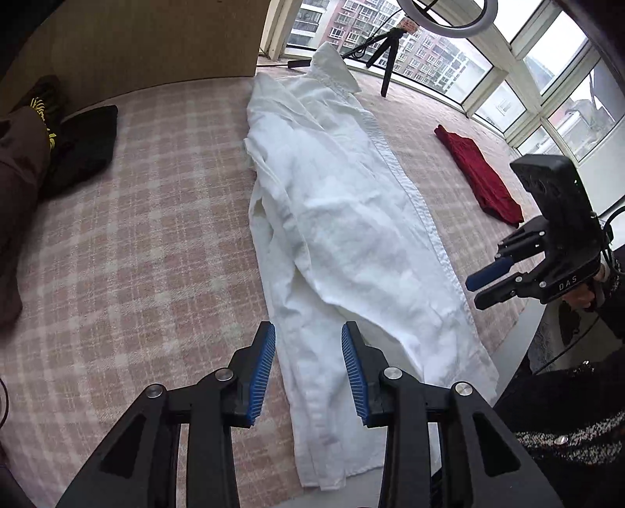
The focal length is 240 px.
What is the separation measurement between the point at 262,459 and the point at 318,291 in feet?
0.461

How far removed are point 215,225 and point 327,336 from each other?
133 millimetres

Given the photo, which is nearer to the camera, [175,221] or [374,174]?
[175,221]

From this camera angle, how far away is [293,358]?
0.544 ft

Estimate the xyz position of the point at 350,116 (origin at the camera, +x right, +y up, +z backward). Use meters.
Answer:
(0.063, 0.217, -0.302)

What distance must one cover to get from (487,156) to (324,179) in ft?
2.418

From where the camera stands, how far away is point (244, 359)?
8.4 cm

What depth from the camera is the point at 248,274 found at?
7.53 inches

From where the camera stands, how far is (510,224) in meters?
0.426

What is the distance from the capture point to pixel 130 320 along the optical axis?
14.6 cm

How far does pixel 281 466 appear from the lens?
0.443ft

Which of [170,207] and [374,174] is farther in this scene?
[374,174]

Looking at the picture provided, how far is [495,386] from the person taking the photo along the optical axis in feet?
0.749

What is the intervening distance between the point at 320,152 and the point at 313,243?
11.8cm

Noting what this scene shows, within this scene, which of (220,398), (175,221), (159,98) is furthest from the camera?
(159,98)

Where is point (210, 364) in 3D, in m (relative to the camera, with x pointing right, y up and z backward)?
(-0.071, -0.073, -0.155)

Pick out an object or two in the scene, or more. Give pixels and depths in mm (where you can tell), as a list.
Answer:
- tripod [390, 60]
- folded red garment [481, 176]: 428 mm
- pink plaid bed [149, 242]: 174 mm
- white shirt [344, 219]: 216 mm

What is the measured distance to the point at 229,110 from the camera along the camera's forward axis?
271 millimetres
